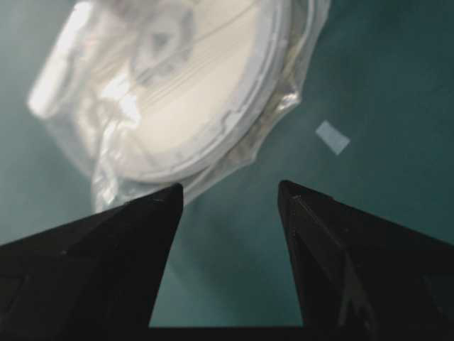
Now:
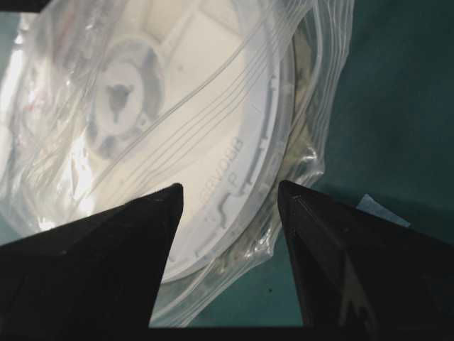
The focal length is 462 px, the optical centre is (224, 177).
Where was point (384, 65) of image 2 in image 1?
[347, 31]
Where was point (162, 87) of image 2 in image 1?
[194, 35]
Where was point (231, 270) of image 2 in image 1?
[224, 168]
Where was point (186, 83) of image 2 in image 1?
[212, 34]
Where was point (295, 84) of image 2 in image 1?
[288, 39]
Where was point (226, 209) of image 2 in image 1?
[227, 122]
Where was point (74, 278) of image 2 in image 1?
on the gripper
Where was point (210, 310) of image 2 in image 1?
[204, 197]
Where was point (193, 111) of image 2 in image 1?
[214, 54]
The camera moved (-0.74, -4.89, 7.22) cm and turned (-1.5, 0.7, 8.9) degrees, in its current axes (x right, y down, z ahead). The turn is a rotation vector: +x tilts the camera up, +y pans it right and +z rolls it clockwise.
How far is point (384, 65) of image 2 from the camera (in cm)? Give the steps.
In image 1: (347, 31)
Lens distortion: small
Without the rotation = (347, 31) rotated by (1.5, -0.7, -8.9) degrees = (317, 1)
Shift in x = 317 - 384 = -67 px
Pixels from centre = 317 - 224 = 93 px
Depth = (focal length * move right - pixels from centre * move ahead) / shift = (462 * (-0.74) - 93 * 7.22) / (-67) = (-341.88 - 671.46) / (-67) = -1013.34 / (-67) = 15.1 cm
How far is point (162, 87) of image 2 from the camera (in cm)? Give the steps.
In image 1: (194, 35)
Lens distortion: small
Without the rotation = (194, 35) rotated by (1.5, -0.7, -8.9) degrees = (165, 28)
Shift in y = 28 - 87 = -59 px
Pixels from centre = 28 - 177 = -149 px
Depth = (focal length * move down - pixels from centre * move ahead) / shift = (462 * (-4.89) - (-149) * 7.22) / (-59) = (-2259.18 - (-1075.78)) / (-59) = -1183.4 / (-59) = 20.1 cm
